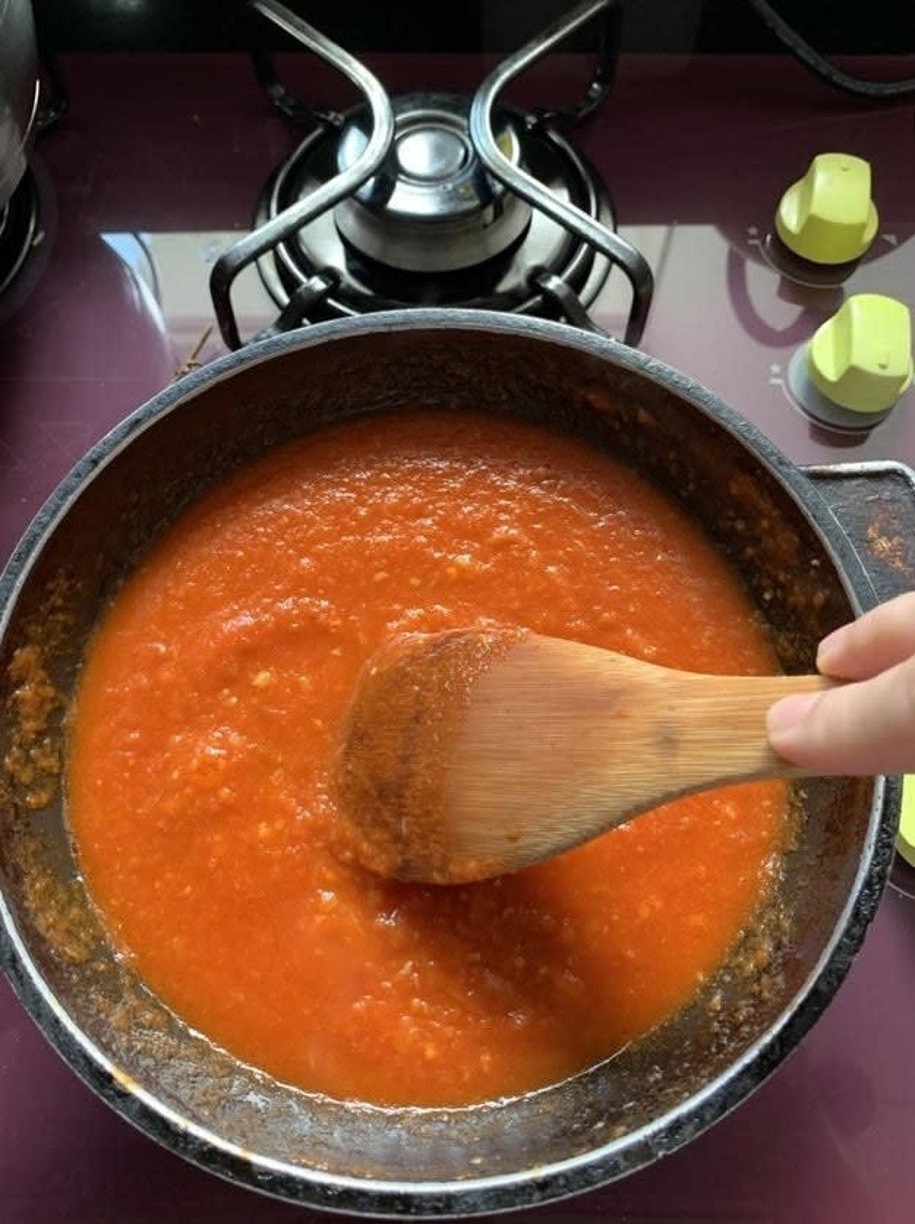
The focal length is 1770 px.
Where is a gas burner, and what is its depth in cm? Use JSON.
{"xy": [434, 217], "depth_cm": 56.9}
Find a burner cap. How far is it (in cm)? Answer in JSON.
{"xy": [431, 191], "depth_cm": 57.0}
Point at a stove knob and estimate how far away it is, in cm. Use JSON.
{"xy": [855, 362], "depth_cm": 57.3}
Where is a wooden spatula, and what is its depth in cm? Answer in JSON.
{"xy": [532, 748], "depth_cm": 46.6}
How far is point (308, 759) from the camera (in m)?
0.52
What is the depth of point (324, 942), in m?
0.50
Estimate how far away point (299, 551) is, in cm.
55.0
